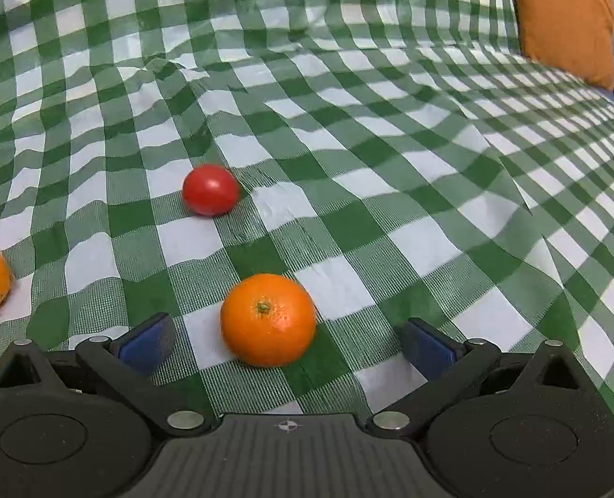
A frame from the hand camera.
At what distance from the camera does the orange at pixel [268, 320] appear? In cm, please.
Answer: 12.3 centimeters
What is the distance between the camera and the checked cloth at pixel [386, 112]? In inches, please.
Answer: 11.0 inches
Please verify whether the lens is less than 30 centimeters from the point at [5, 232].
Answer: yes
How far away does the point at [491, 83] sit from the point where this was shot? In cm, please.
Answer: 37.7 centimeters
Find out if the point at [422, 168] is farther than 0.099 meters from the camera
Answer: yes
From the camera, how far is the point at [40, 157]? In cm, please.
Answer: 21.5 centimeters
